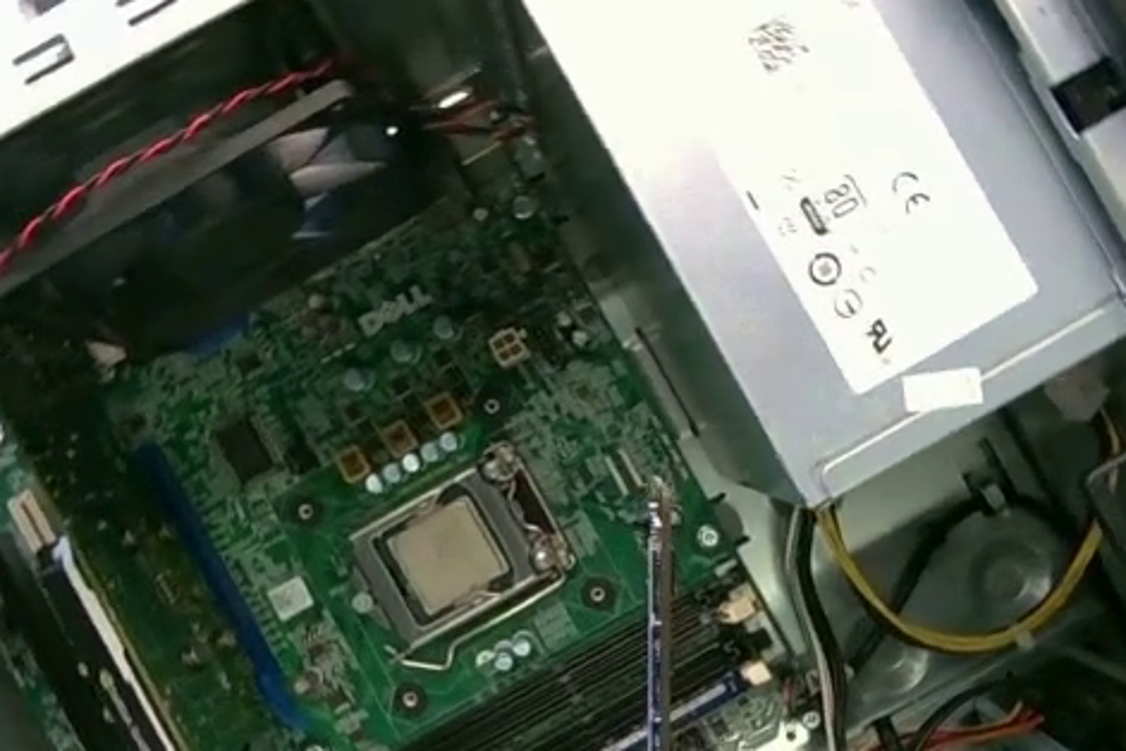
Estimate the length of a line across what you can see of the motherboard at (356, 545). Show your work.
True size ≈ 24.6 cm
Opposite edges: (12, 667), (672, 434)
Size in pixels = sqrt((672 - 12)^2 + (667 - 434)^2) = 700 px
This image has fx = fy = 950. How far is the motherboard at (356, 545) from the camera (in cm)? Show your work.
Distance = focal length * true size / size in pixels = 950 * 24.6 / 700 = 33.4 cm
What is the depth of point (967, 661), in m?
0.340
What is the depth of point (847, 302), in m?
0.190
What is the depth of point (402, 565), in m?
0.325
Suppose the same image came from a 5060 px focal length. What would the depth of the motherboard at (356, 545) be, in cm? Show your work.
Distance = focal length * true size / size in pixels = 5060 * 24.6 / 700 = 177.8 cm
